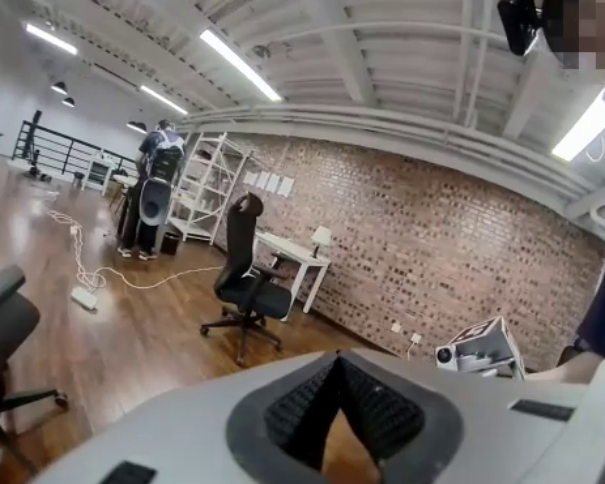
[request] Give an estimate of the distance between the white desk at x=293, y=251 and the black office chair at x=245, y=286.
[reply] 0.85 metres
[request] What's the depth to the brick wall at x=448, y=245?
[reply] 1.72 metres
[request] What is the depth value of the white desk at x=293, y=251?
[reply] 2.13 metres
[request] Between the black office chair at x=245, y=286 and the point at x=376, y=339, what's closest to the camera?
[reply] the black office chair at x=245, y=286
[request] Compute the depth of the point at x=233, y=108 in camera coordinates.
[reply] 3.29 metres
[request] Estimate how far from the lens the point at x=516, y=208 is.
[reply] 1.35 metres
[request] Under 2 metres from the camera, the point at x=242, y=363? Reply YES or NO.
[reply] YES
[request] Work out how much farther the point at x=323, y=98 lies from the camera than the point at x=339, y=324 does.
[reply] 0.37 metres
